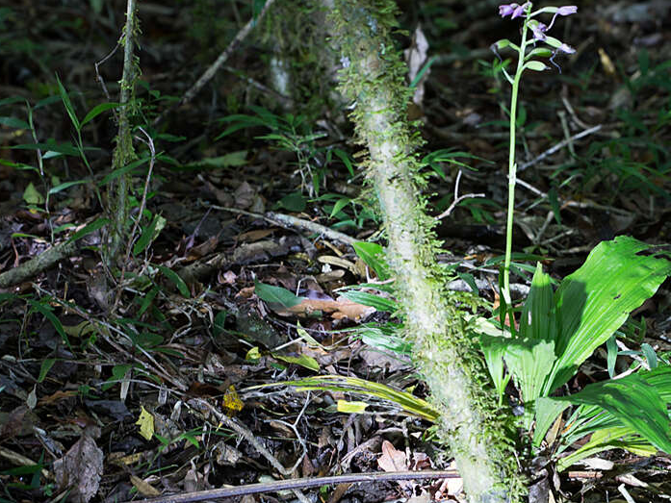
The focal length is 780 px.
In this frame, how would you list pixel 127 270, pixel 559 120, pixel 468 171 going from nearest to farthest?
pixel 127 270
pixel 468 171
pixel 559 120

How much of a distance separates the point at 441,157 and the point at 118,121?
977 mm

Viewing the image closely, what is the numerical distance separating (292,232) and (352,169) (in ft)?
1.00

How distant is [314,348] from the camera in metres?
2.26

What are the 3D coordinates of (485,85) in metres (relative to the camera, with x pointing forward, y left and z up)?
(4.02, -0.78, 0.87)

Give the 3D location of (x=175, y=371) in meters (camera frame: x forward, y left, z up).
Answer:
(2.18, 0.44, -0.33)

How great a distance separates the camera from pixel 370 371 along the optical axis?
2232mm

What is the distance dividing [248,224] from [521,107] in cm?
140

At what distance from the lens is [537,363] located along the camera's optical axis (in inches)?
69.8

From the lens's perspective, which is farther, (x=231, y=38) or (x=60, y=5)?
(x=60, y=5)

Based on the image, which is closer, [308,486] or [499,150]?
[308,486]

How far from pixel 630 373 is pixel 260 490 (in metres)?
1.03

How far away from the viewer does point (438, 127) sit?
3582mm

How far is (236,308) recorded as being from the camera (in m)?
2.41

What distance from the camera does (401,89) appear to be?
1.69 metres

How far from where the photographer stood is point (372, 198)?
1869mm

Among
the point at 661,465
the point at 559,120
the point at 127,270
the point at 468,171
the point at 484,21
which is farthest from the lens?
the point at 484,21

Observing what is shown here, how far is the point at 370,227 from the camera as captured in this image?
8.77 ft

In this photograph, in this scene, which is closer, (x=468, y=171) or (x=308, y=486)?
(x=308, y=486)

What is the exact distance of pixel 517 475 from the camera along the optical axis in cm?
175

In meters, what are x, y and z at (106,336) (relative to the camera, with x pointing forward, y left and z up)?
(2.24, 0.65, -0.24)

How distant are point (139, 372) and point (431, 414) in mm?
821

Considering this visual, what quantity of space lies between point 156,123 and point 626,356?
5.95 ft
